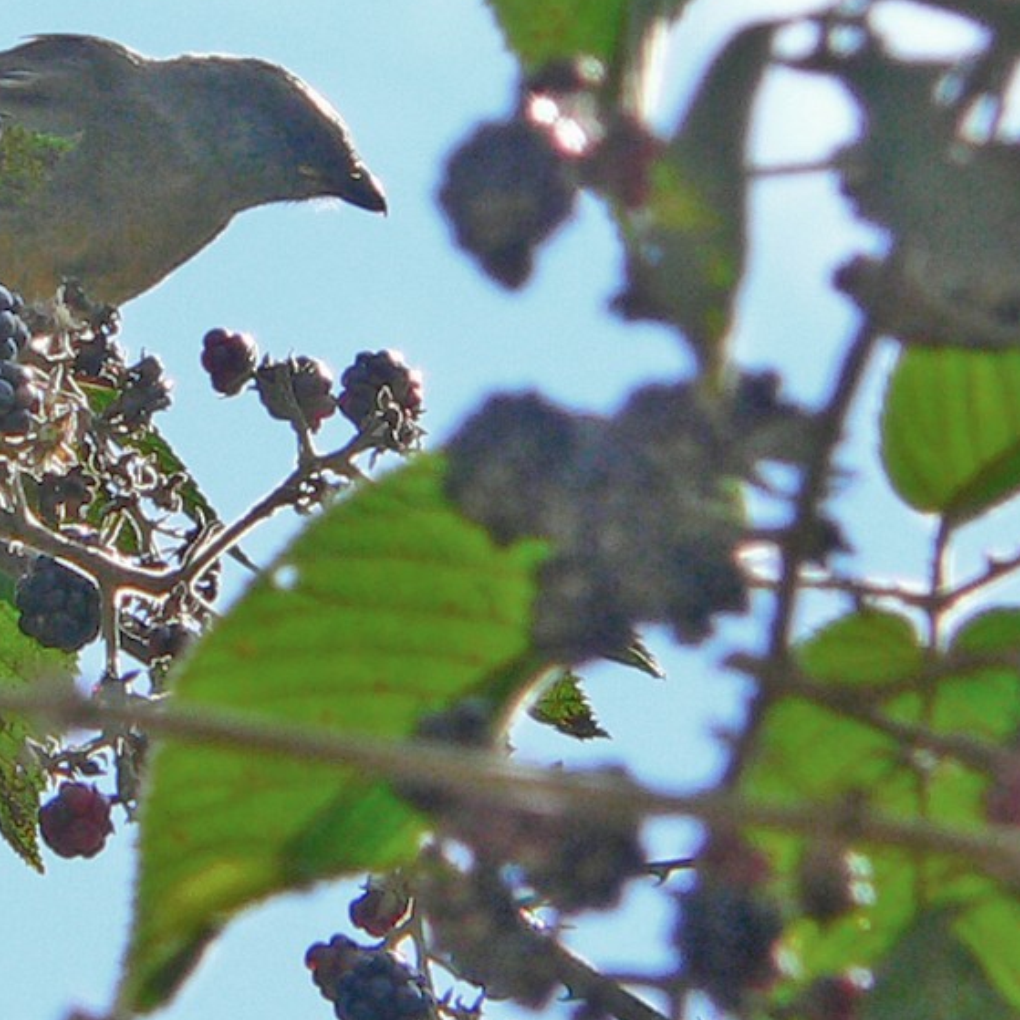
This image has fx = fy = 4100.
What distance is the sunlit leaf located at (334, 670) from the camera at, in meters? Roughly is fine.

0.52 m

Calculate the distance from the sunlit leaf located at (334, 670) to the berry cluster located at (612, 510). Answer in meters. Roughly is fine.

0.08 m

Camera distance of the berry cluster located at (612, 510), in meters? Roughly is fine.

0.44 m

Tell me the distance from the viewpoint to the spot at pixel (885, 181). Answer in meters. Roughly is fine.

0.43 m

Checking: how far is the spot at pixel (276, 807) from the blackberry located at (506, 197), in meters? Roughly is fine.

0.09 m

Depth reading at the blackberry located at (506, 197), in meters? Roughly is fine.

0.47 m

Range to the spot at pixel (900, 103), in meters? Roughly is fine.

0.43 m

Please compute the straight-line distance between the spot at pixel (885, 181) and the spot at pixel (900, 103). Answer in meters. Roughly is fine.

0.01 m

